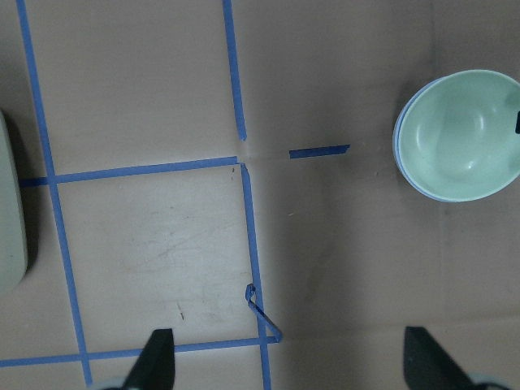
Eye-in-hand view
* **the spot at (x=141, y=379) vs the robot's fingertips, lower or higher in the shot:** lower
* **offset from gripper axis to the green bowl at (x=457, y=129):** 21.0 centimeters to the right / 10.3 centimeters up
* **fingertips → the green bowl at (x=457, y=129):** 37.0 centimeters
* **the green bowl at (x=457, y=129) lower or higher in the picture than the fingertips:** higher
